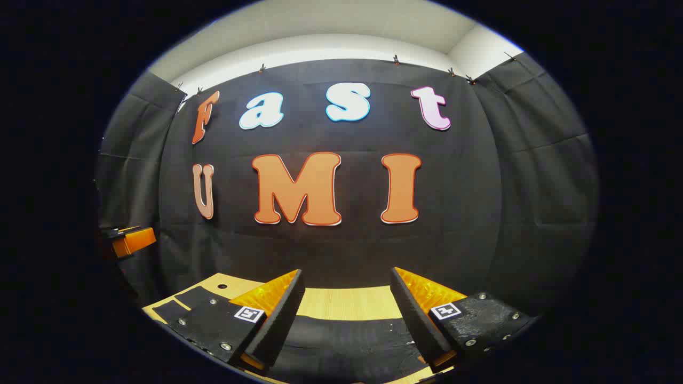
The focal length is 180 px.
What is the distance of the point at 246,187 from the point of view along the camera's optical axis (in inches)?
24.47

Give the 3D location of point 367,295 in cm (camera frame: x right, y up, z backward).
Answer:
(10.9, -48.7, -61.6)

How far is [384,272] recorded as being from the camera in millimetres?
700

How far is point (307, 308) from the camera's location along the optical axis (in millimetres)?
513

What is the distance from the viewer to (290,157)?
0.625 meters

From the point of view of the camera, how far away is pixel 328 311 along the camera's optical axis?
1.631ft

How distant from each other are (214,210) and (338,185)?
557 mm

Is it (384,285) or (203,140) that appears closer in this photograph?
(203,140)

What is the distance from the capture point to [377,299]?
0.576 m

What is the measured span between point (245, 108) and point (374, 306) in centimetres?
110.3

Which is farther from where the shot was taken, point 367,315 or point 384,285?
point 384,285

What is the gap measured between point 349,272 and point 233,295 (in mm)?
549

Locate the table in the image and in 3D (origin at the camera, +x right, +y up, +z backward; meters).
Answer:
(347, 301), at (0.019, -0.489, -0.580)

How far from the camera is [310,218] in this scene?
64.2 cm

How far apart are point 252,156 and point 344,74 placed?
1.960ft

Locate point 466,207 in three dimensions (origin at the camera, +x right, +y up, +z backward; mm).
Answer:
(601, -63, -673)

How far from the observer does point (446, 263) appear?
69.4 centimetres
